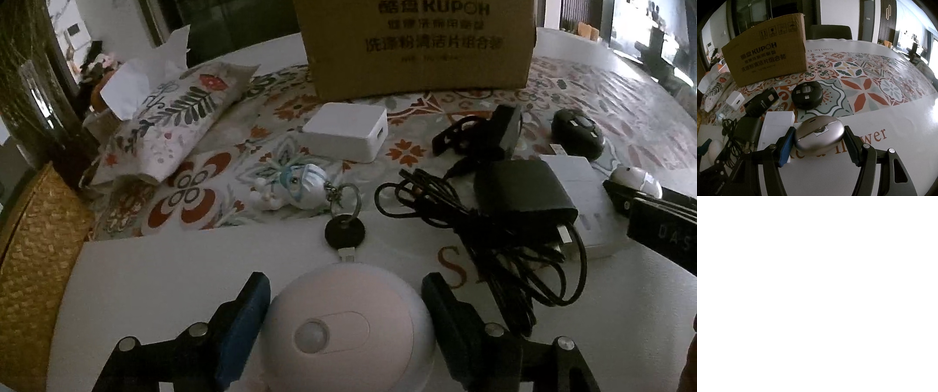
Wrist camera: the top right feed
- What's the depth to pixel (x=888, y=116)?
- It's about 13.7 centimeters away.
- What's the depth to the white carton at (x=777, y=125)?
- It's about 11.9 centimeters away.
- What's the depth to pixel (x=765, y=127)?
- It's about 11.7 centimeters away.
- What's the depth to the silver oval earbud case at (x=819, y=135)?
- It's about 9.2 centimeters away.
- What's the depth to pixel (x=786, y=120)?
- It's about 12.5 centimeters away.
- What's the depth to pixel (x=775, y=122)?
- It's about 12.3 centimeters away.
